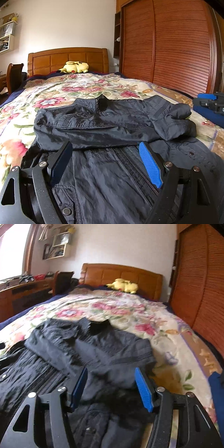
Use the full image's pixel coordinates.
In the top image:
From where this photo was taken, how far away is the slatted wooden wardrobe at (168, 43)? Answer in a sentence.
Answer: The picture puts the slatted wooden wardrobe at (168, 43) at a depth of 78.1 cm.
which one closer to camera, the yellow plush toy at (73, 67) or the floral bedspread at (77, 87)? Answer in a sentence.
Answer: Looking at the yellow plush toy at (73, 67) and the floral bedspread at (77, 87), the camera sits closer to the floral bedspread.
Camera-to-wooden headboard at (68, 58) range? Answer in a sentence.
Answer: Relative to the camera, the wooden headboard at (68, 58) sits at a depth of 145.9 cm.
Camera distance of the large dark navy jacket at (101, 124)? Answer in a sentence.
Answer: The distance between the lens and the large dark navy jacket at (101, 124) is 31.1 cm.
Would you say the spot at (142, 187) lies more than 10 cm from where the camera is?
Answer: Yes.
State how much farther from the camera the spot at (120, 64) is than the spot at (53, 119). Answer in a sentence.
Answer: The depth offset of the spot at (120, 64) relative to the spot at (53, 119) is 129.4 cm.
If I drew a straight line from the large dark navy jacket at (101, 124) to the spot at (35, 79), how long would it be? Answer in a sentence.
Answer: The distance of the large dark navy jacket at (101, 124) from the spot at (35, 79) is about 135.3 cm.
